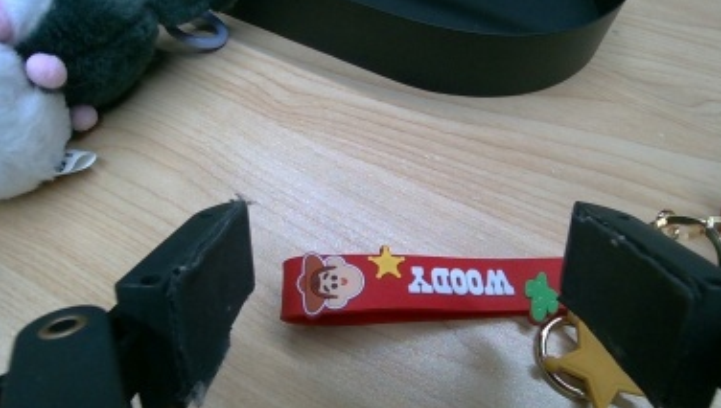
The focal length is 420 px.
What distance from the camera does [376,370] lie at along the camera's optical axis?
0.364 feet

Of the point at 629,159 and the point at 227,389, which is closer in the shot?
the point at 227,389

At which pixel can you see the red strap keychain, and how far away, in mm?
(405,286), 112 mm

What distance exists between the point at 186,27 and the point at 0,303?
0.135 meters

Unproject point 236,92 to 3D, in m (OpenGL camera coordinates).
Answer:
(-0.050, 0.045, -0.172)

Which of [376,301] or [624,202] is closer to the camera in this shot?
[376,301]

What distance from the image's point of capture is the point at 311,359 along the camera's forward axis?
112mm

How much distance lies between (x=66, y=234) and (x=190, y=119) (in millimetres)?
59

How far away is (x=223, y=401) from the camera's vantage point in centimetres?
10.6

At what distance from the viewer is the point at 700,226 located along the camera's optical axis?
4.93 inches

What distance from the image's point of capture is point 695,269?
2.47 inches

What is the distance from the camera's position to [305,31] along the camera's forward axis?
7.28 inches

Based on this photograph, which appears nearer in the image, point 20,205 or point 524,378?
point 524,378

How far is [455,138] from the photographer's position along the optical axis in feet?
0.529

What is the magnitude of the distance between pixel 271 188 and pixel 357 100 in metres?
0.055

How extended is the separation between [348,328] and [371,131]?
7.8cm

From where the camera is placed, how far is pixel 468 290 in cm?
11.6

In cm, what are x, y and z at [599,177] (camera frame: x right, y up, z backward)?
(8.9, 1.0, -15.3)
